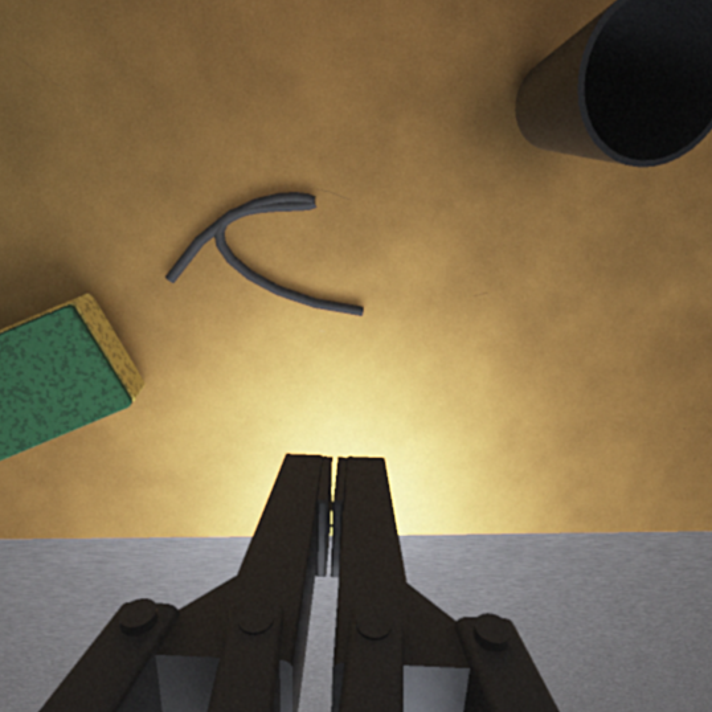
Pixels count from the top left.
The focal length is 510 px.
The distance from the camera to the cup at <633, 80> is 280 millimeters.
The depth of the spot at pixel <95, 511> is 366 millimeters.
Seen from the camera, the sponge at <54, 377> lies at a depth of 296 millimeters.
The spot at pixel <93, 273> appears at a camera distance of 312 millimeters.
